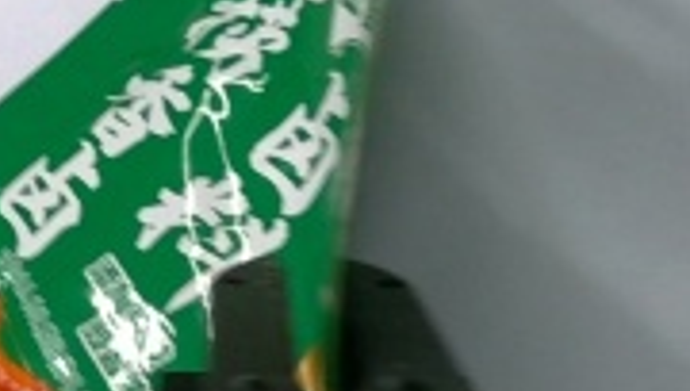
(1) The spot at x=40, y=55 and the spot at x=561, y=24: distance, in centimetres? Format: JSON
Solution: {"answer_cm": 13.1}
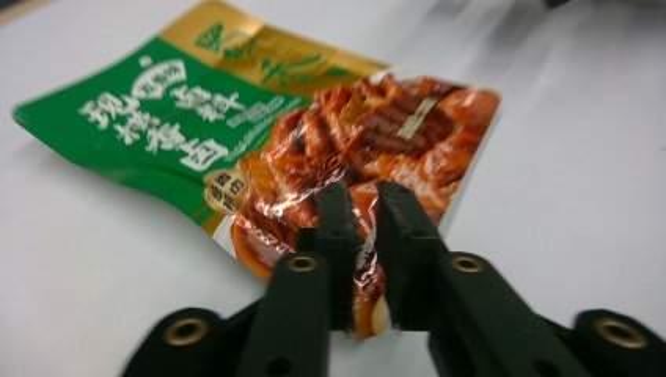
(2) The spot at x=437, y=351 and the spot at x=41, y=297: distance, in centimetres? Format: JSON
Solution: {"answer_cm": 17.3}
